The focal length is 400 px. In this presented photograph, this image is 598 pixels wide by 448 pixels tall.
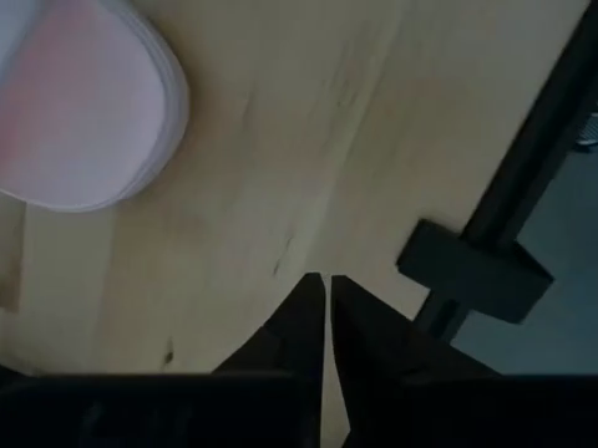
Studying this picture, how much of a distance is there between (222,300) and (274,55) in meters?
0.120

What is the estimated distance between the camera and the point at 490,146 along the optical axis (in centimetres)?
16.6

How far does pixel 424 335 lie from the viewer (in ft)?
0.236

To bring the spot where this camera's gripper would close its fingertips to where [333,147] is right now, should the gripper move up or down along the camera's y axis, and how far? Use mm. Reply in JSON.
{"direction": "up", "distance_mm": 53}

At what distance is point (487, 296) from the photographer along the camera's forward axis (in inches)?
7.24

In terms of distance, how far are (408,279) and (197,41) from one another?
0.459ft

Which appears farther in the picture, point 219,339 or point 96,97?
point 219,339

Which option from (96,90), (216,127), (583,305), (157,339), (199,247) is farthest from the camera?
(583,305)

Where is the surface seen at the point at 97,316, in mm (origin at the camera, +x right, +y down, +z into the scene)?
(-112, 52, 220)

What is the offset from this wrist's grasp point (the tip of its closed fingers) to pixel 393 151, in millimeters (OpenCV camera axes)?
(32, -51, 62)

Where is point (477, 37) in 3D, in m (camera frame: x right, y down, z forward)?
(0.067, -0.070, 0.153)

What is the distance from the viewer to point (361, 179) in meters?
0.177

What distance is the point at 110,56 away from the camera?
0.145 metres

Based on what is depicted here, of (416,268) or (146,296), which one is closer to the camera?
(416,268)

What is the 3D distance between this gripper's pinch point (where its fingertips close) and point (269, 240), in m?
0.086

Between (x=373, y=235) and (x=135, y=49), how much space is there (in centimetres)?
12.3

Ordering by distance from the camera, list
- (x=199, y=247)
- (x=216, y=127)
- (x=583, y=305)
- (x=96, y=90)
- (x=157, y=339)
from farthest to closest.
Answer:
(x=583, y=305)
(x=157, y=339)
(x=199, y=247)
(x=216, y=127)
(x=96, y=90)

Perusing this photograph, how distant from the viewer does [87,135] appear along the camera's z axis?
0.503ft

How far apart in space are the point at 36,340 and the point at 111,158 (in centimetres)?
14.6

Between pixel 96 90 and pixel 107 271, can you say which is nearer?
pixel 96 90

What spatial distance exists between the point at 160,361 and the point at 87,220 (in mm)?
89

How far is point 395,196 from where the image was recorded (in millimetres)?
178

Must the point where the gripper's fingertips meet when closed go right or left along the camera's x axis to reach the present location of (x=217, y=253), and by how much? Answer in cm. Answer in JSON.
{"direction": "left", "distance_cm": 4.8}

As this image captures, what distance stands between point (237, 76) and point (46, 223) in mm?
125

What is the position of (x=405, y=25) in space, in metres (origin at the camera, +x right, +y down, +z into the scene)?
(0.040, -0.075, 0.154)

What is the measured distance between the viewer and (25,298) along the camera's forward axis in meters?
0.221

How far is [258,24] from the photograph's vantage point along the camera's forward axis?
159 mm
